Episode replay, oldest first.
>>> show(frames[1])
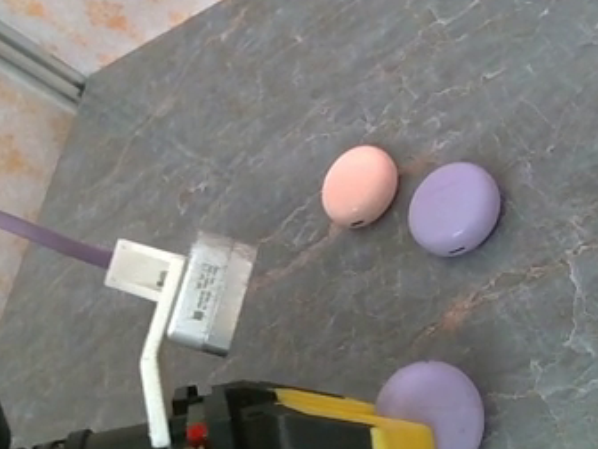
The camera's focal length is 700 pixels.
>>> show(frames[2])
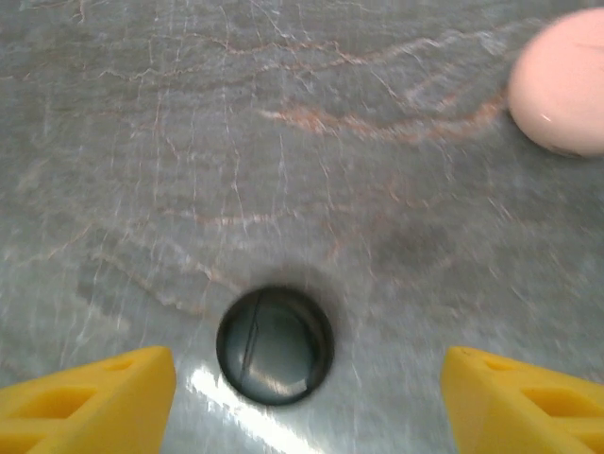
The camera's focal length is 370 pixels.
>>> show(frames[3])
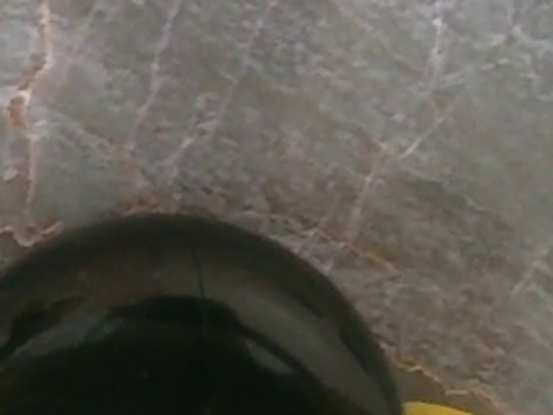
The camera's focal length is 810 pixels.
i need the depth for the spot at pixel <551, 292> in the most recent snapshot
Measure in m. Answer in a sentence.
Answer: The depth of the spot at pixel <551, 292> in the most recent snapshot is 0.097 m.
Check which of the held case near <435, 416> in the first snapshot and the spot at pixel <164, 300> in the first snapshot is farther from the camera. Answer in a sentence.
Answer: Of the held case near <435, 416> in the first snapshot and the spot at pixel <164, 300> in the first snapshot, the more distant from the viewpoint is the held case near <435, 416> in the first snapshot.
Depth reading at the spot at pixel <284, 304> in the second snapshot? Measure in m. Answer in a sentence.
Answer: From where the picture was taken, the spot at pixel <284, 304> in the second snapshot is about 0.145 m away.
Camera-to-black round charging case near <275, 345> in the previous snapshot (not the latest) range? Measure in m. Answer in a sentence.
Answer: Along the camera's viewing axis, the black round charging case near <275, 345> in the previous snapshot (not the latest) is 0.143 m out.
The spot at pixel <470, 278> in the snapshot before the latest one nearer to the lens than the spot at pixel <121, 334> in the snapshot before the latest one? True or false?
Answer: true
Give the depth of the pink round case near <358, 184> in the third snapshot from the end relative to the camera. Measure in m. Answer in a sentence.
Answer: The pink round case near <358, 184> in the third snapshot from the end has a depth from the camera of 0.397 m.
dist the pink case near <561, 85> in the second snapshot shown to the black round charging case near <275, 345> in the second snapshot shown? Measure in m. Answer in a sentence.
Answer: A straight line from the pink case near <561, 85> in the second snapshot shown to the black round charging case near <275, 345> in the second snapshot shown would be 0.138 m long.
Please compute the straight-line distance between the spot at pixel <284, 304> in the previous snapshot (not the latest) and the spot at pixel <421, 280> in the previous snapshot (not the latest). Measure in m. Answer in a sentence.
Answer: As the crow flies, the spot at pixel <284, 304> in the previous snapshot (not the latest) to the spot at pixel <421, 280> in the previous snapshot (not the latest) is 0.056 m.
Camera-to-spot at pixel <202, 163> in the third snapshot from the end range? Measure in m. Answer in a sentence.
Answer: The spot at pixel <202, 163> in the third snapshot from the end sits 0.571 m from the camera.
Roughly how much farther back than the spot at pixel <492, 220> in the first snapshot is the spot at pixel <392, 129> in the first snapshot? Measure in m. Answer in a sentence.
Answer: Behind the spot at pixel <492, 220> in the first snapshot, at a greater camera distance, sits the spot at pixel <392, 129> in the first snapshot, by 0.096 m.
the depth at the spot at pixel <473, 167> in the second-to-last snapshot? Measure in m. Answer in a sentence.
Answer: Along the camera's viewing axis, the spot at pixel <473, 167> in the second-to-last snapshot is 0.147 m out.
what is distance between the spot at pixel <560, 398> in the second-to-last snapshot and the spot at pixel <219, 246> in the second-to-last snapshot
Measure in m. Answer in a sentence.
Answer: The spot at pixel <560, 398> in the second-to-last snapshot and the spot at pixel <219, 246> in the second-to-last snapshot are 0.139 m apart.
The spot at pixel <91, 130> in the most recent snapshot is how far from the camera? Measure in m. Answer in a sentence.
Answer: The distance from the camera to the spot at pixel <91, 130> in the most recent snapshot comes out to 0.085 m.
